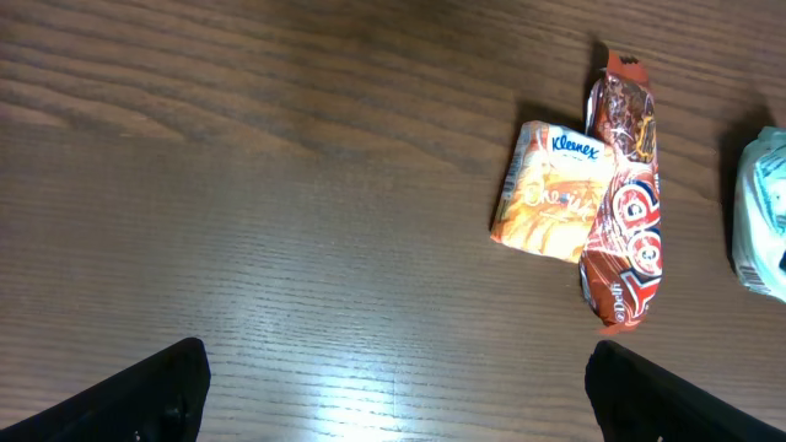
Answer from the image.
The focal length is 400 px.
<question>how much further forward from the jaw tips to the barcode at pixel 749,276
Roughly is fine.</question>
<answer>16 cm.</answer>
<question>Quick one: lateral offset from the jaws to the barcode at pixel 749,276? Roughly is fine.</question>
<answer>Right 24 cm.</answer>
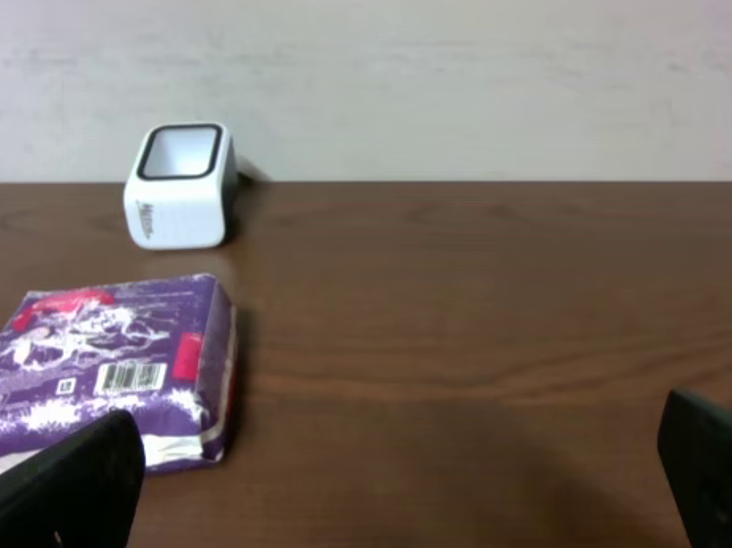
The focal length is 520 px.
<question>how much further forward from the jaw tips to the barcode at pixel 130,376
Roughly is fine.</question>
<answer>14 cm.</answer>
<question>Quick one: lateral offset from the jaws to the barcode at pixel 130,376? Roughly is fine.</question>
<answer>Left 13 cm.</answer>
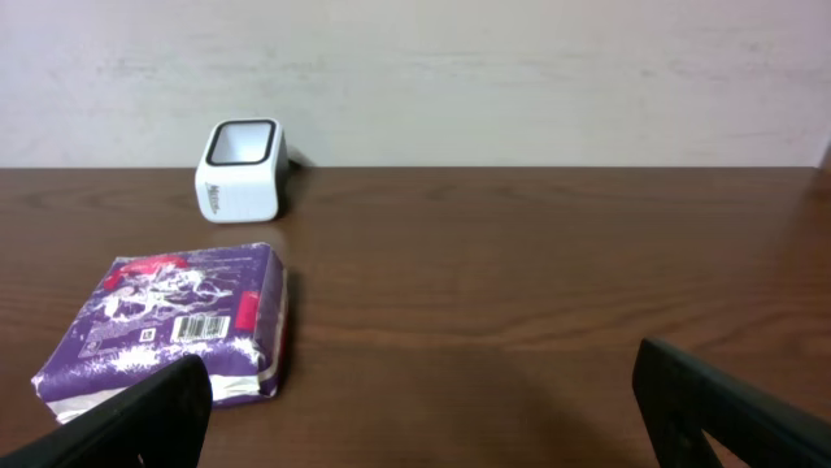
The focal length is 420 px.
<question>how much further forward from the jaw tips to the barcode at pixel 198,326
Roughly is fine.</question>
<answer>14 cm.</answer>
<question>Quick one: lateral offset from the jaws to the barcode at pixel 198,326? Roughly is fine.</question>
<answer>Left 13 cm.</answer>
